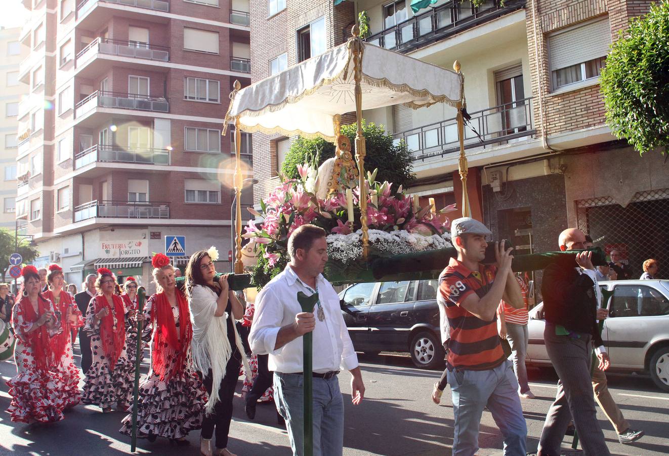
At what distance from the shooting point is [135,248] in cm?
3250

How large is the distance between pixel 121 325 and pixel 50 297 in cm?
102

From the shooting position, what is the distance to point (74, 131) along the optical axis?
3516 cm

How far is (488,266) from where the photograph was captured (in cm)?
435

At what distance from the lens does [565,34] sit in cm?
1433

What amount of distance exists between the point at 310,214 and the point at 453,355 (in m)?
2.24

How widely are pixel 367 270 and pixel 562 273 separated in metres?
1.56

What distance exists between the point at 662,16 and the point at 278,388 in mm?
9250

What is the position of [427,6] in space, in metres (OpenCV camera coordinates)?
(2.53, -6.02, 16.77)

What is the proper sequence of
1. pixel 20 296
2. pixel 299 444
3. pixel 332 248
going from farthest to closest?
1. pixel 20 296
2. pixel 332 248
3. pixel 299 444

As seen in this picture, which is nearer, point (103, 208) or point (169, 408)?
point (169, 408)

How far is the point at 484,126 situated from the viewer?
16234 mm

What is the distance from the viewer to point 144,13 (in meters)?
33.2

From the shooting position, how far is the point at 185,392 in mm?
6402

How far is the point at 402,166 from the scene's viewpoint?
14219 mm

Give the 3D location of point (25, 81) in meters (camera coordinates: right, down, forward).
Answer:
(-22.76, -10.76, 45.31)

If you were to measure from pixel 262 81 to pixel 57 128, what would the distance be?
3560cm

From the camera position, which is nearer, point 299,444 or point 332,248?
point 299,444

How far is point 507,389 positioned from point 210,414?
2.88m

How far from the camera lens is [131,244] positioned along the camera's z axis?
1282 inches

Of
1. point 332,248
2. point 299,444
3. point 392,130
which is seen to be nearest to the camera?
point 299,444

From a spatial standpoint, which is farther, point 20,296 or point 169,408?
point 20,296

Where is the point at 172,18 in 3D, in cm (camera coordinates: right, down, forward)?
(-888, -1145, 3366)
